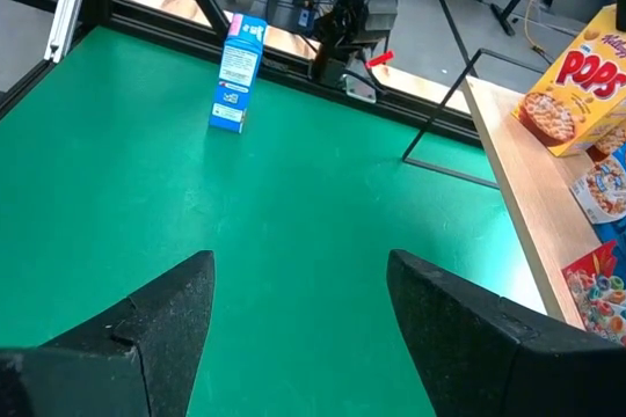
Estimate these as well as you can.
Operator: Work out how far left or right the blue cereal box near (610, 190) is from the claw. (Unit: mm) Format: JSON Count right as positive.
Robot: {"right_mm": 276}
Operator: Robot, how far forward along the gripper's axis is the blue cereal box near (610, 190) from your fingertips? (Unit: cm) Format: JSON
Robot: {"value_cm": 20.7}
